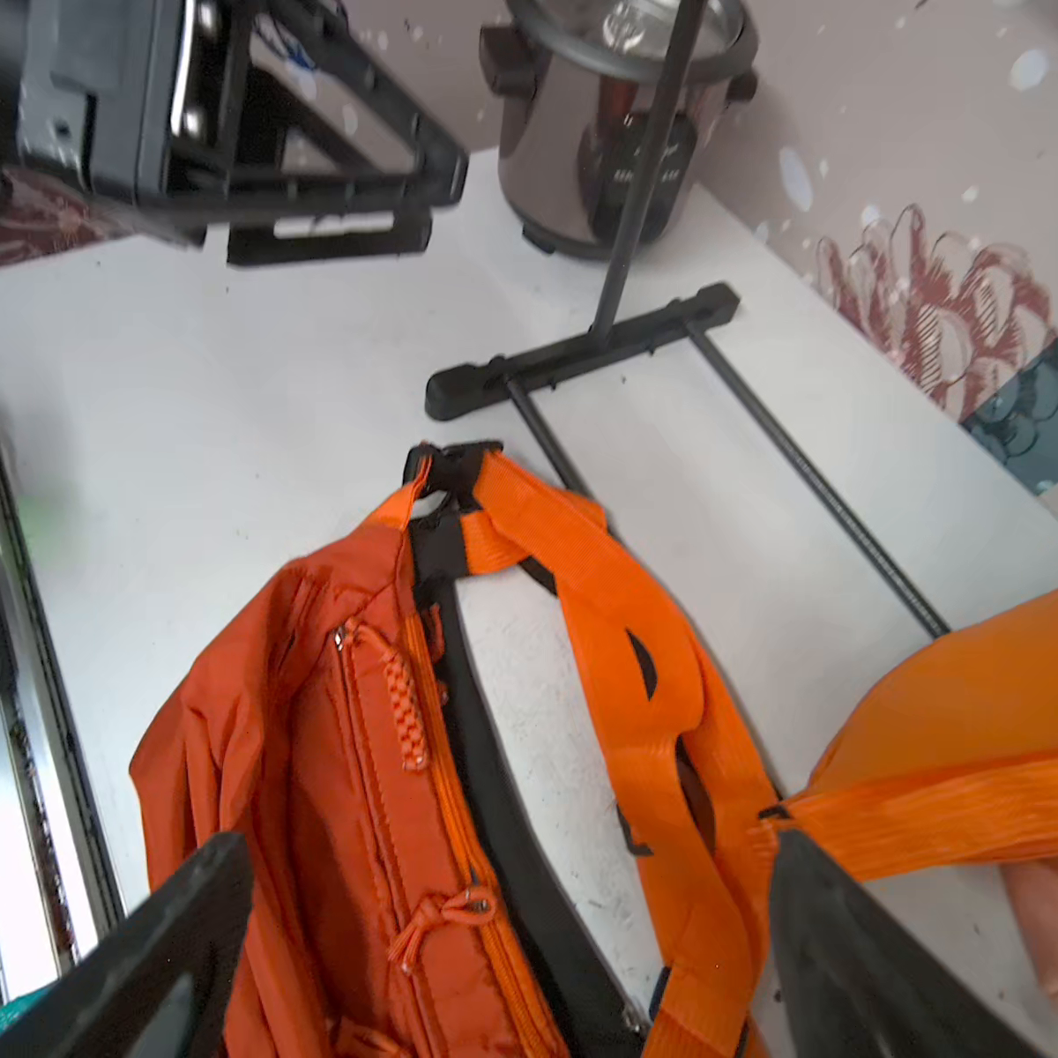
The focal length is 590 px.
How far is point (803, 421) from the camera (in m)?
0.522
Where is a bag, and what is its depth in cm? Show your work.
Position in the image: (322, 736)
Edge pixels: (138, 749), (756, 751)
Size in pixels = sqrt((756 - 138)^2 + (751 - 749)^2) = 618 px
True size: about 32.7 cm
Depth = focal length * true size / size in pixels = 590 * 32.7 / 618 = 31.2 cm
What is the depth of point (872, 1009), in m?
0.069
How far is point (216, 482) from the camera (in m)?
0.418
